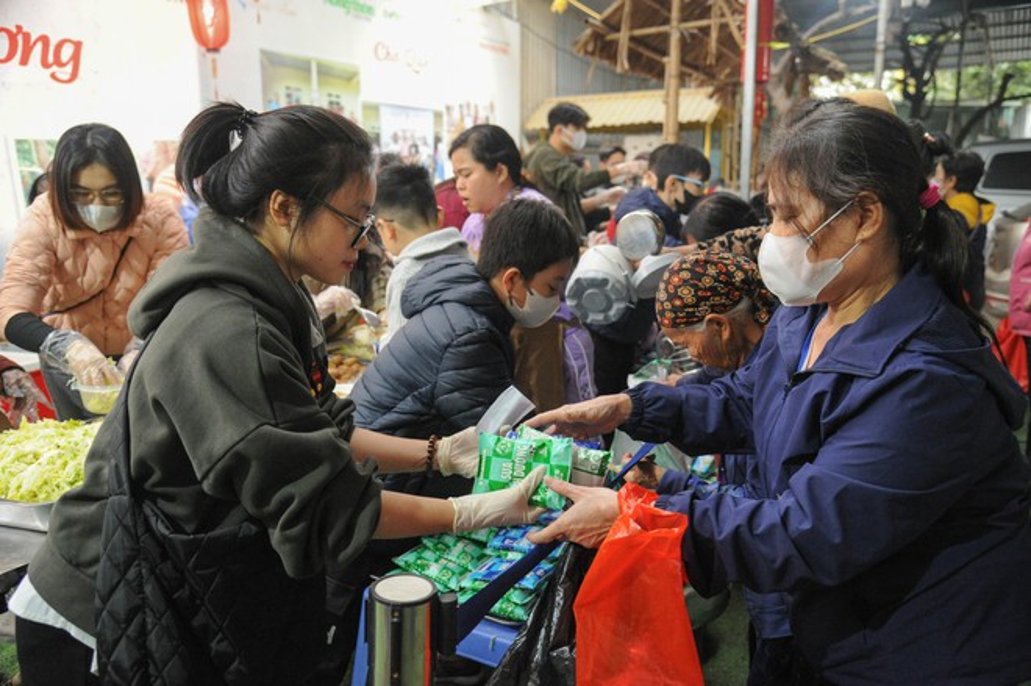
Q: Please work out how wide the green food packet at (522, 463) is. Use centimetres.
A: 11.1 centimetres
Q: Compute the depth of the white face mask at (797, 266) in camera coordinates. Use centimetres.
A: 145.7 centimetres
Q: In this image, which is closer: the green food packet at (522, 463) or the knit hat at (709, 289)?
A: The green food packet
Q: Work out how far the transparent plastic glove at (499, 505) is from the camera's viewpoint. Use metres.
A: 1.589 metres
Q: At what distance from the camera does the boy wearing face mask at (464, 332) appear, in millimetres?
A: 1945 millimetres
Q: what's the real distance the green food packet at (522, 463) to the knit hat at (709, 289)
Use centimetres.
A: 57.8 centimetres
